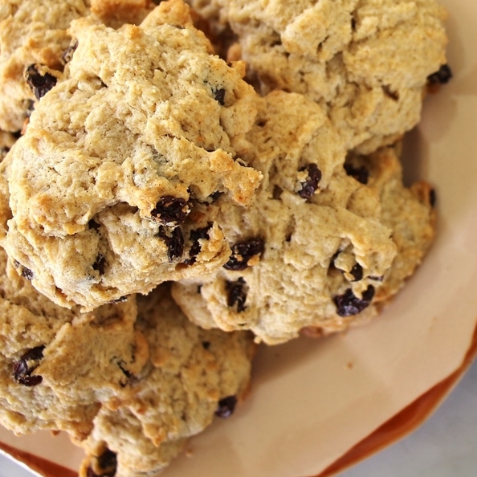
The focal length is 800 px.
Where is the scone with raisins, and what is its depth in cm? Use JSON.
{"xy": [127, 164], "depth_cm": 20.7}
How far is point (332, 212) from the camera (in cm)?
24.5
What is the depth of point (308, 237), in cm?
23.9
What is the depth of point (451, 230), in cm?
28.4
